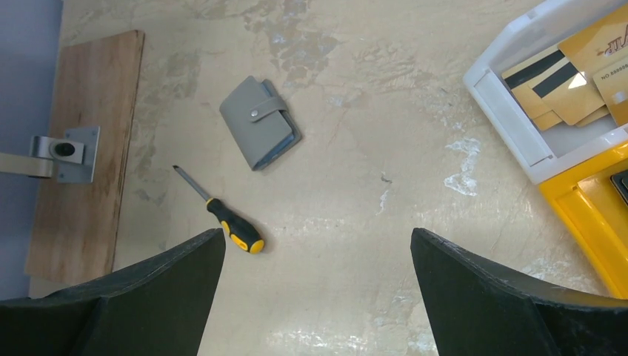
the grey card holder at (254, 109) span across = 8.4cm
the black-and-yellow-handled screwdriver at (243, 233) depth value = 38.9cm
